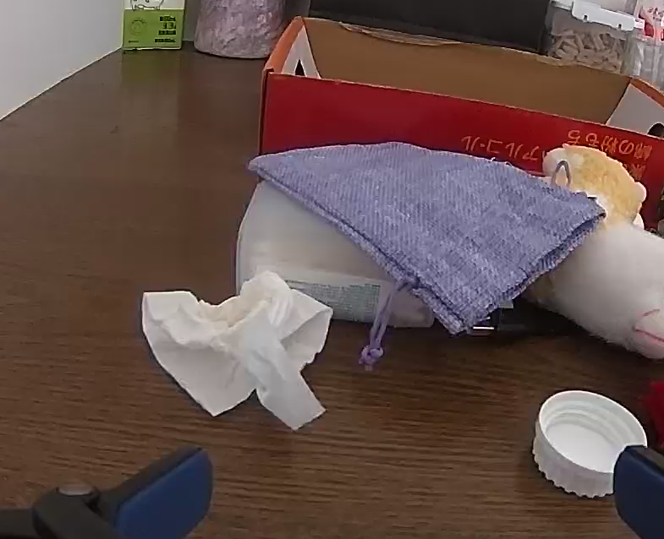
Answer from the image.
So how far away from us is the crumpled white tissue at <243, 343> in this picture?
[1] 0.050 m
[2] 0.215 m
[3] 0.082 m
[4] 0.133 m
2
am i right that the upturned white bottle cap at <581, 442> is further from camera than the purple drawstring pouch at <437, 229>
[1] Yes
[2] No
2
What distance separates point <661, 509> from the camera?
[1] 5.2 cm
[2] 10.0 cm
2
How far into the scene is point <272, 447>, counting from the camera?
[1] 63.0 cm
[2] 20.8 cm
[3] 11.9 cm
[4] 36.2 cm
2
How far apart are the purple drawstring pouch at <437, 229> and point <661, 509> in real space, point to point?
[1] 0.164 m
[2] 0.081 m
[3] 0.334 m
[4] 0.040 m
1
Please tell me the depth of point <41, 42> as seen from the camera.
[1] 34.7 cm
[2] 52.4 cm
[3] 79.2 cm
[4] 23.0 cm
3
